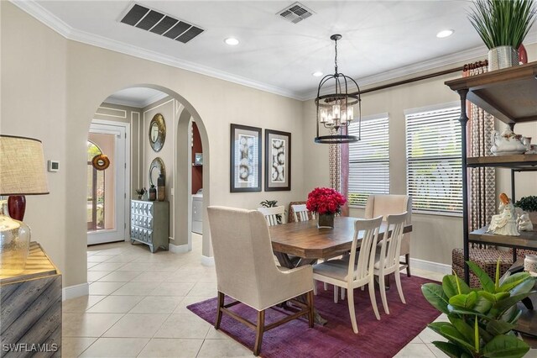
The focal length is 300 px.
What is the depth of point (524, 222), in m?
1.501
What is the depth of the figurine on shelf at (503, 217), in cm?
134.5
